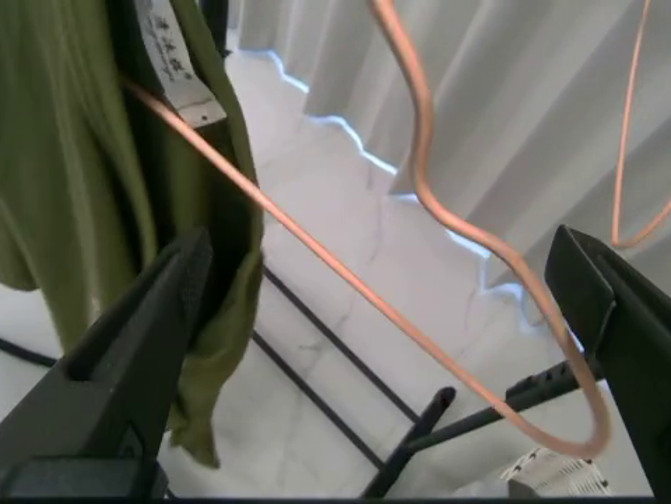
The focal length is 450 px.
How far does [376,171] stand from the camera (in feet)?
4.954

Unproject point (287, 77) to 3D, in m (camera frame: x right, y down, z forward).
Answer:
(-0.172, -0.628, 1.638)

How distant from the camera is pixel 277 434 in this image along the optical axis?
101.1 centimetres

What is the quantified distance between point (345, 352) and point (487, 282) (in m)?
0.514

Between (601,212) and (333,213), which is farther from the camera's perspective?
(333,213)

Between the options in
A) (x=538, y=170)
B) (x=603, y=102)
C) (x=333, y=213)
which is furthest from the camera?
(x=333, y=213)

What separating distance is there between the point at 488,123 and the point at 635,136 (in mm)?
362

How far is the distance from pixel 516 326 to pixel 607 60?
0.738m

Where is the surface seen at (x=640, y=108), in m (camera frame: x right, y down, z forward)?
(0.622, -0.292, 0.898)

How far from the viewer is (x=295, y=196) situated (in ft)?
4.496

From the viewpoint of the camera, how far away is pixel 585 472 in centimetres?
68.8

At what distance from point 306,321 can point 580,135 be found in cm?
78.9

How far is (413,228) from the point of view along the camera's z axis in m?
1.419

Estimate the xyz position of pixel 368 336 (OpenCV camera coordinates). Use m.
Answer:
(0.087, 0.220, 1.186)

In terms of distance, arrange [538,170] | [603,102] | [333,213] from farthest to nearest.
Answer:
[333,213] > [538,170] > [603,102]

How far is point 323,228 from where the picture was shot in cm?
133.1

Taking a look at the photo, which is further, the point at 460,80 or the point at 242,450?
the point at 460,80

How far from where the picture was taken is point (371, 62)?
1.367 m

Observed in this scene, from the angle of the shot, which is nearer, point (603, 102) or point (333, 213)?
point (603, 102)

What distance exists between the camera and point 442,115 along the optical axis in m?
1.217

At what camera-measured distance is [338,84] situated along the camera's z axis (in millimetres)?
1462

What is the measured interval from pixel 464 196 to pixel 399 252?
258 mm

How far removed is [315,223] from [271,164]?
9.65 inches
